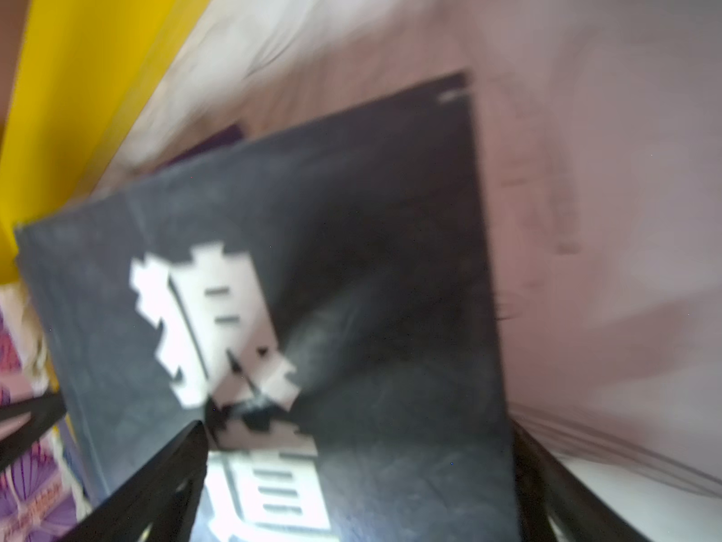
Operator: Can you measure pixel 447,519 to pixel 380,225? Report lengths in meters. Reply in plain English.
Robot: The distance separating pixel 447,519 and pixel 380,225 is roughly 0.072 m.
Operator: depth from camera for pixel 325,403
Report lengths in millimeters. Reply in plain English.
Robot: The camera is separated from pixel 325,403 by 80 mm.
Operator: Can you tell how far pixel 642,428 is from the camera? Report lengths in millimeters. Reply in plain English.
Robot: The estimated depth of pixel 642,428 from the camera is 87 mm.
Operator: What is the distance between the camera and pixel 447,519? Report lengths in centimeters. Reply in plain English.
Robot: In camera coordinates, pixel 447,519 has a depth of 8.0 cm.
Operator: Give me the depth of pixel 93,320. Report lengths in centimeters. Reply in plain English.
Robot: The depth of pixel 93,320 is 9.5 cm.
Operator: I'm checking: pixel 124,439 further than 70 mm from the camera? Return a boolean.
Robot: true
